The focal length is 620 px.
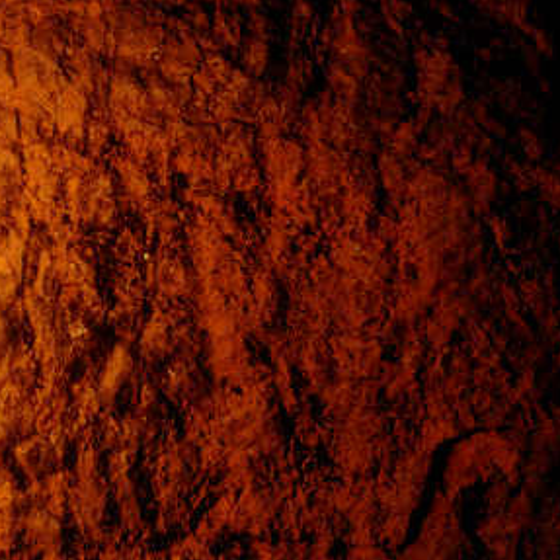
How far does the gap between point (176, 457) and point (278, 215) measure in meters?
0.81

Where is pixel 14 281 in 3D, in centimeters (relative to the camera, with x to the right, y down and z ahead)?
(-89, 1, 203)

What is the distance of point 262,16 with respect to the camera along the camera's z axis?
6.28 ft

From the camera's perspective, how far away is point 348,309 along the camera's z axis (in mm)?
1977

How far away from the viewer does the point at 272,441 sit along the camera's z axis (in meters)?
2.07

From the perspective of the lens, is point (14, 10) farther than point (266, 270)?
Yes

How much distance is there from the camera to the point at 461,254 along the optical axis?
1913mm

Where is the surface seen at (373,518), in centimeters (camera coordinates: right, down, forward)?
(25, 66, 206)

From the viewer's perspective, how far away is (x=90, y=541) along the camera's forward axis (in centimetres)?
203

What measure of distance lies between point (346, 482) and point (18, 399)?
1.04 m

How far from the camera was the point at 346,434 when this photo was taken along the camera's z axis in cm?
203

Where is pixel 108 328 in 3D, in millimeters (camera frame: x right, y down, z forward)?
(-558, 156, 2029)

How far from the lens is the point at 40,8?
6.98 feet

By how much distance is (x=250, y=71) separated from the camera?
1957 millimetres

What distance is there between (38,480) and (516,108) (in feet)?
5.99

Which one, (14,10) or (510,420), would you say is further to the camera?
(14,10)

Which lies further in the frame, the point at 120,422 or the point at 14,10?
the point at 14,10

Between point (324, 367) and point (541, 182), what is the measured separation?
2.63ft

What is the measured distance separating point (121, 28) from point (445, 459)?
1685 mm

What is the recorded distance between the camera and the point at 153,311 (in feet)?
6.68

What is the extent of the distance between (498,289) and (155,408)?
3.50 ft
